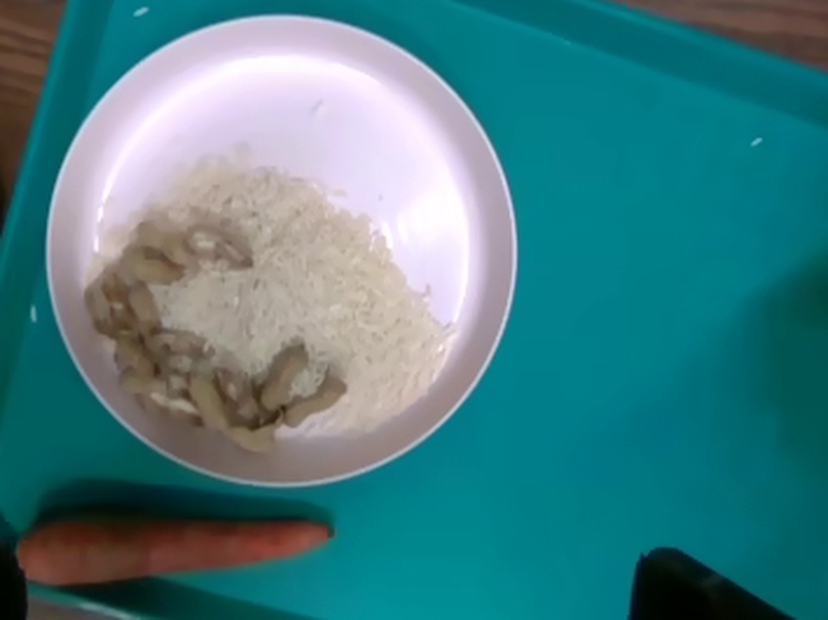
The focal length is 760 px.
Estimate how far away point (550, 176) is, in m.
0.32
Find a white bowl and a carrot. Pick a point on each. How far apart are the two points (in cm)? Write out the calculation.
White bowl: pixel (284, 87), depth ≈ 30.9 cm
Carrot: pixel (80, 550), depth ≈ 29.9 cm
Gap in the image plane ≈ 20.2 cm
Depth gap = 30.9 - 29.9 = 1.0 cm
Straight-line distance = sqrt(gap in the image plane^2 + depth gap^2) = sqrt(20.2^2 + 1.0^2) = 20.2 cm
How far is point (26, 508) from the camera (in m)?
0.32
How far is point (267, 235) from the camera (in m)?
0.31
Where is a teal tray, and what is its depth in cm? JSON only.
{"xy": [773, 216], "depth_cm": 32.9}
